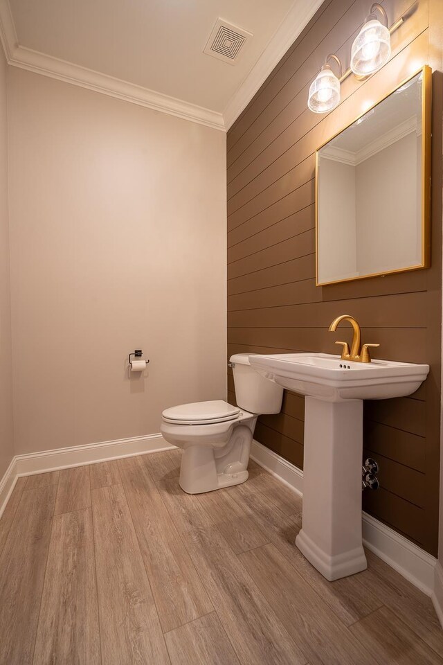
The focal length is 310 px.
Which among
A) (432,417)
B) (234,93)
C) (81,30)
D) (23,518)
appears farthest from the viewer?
(234,93)

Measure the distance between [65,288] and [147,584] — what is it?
179cm

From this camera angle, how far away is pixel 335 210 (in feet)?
5.11

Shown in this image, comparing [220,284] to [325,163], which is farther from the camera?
[220,284]

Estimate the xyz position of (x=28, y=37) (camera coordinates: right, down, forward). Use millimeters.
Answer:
(-1195, -1823, 1897)

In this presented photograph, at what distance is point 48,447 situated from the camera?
6.93ft

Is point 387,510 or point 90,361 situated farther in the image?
point 90,361

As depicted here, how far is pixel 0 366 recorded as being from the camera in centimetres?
172

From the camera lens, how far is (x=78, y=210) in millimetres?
2168

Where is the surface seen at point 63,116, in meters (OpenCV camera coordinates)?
(-1.09, -1.49, 2.12)

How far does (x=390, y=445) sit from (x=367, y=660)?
2.24 feet

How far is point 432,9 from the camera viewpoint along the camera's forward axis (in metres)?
1.09

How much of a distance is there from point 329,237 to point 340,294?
1.02 feet

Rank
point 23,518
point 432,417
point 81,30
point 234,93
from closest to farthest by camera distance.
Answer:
point 432,417
point 23,518
point 81,30
point 234,93

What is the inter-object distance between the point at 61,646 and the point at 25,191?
2321mm

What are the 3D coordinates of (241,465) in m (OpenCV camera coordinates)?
(0.13, 0.85, 1.95)

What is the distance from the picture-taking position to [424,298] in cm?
114

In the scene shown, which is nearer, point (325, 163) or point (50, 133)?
point (325, 163)

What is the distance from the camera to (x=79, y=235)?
217 cm

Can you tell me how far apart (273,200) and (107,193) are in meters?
1.21

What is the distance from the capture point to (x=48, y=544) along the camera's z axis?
1390 millimetres

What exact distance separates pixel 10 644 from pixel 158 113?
3.07m

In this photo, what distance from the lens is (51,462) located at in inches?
83.0
